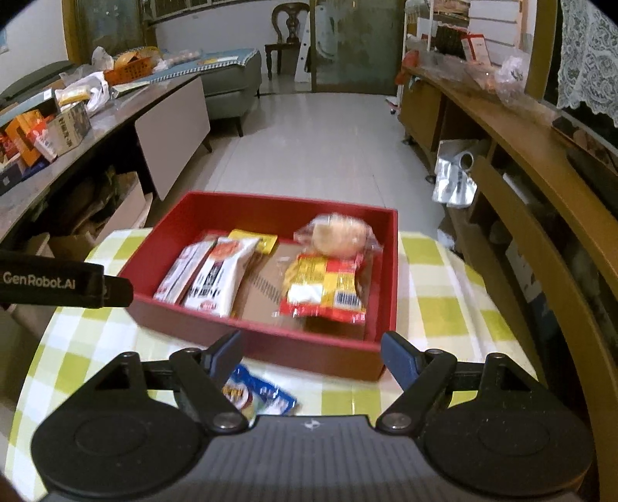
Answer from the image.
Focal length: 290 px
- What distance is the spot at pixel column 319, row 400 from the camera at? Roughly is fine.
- 246 millimetres or so.
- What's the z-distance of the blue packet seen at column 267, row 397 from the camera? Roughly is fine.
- About 237 millimetres.
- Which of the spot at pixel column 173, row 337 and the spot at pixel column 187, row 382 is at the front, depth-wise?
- I'd say the spot at pixel column 187, row 382.
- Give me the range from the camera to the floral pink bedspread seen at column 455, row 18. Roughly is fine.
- I can't find the floral pink bedspread in this picture.
